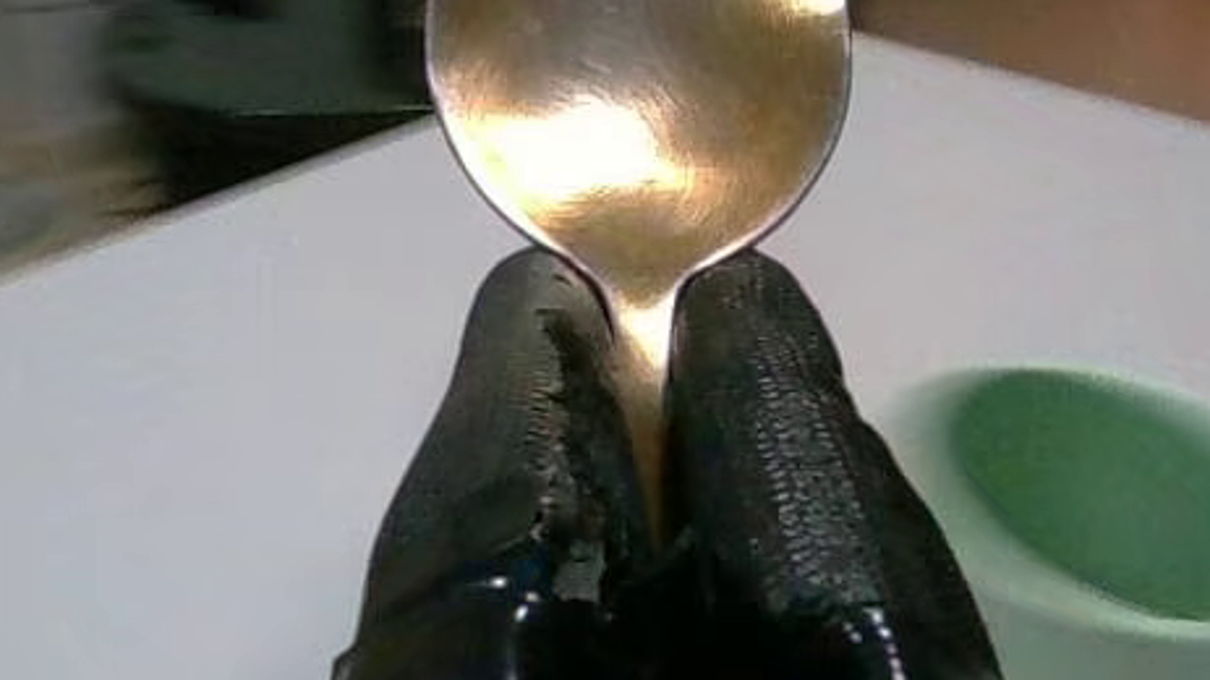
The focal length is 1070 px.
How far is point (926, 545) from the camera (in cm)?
6.0
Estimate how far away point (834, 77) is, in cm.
10.7
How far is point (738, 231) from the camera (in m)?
0.102
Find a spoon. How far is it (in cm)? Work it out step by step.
Location: (638, 43)
Opposite edges: (495, 205), (845, 17)
Apparent size = sqrt((845 - 495)^2 + (205 - 17)^2) = 397 px
Actual size: about 4.0 cm
Depth = focal length * actual size / apparent size = 1070 * 4.0 / 397 = 10.8 cm
